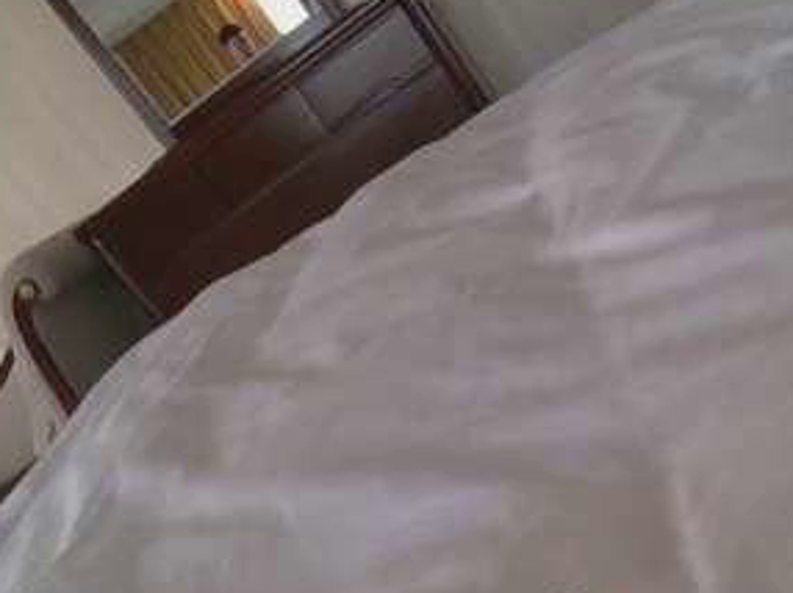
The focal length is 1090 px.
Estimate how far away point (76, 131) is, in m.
3.37
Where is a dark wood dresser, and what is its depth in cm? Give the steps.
Position in the image: (300, 131)
Edges: (112, 267), (444, 36)
Size in pixels = sqrt((444 - 112)^2 + (267 - 36)^2) = 404 px
Actual size ≈ 114.4 cm
Depth = focal length * actual size / size in pixels = 1090 * 114.4 / 404 = 308.7 cm
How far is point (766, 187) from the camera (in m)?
0.48
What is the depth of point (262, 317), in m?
1.04
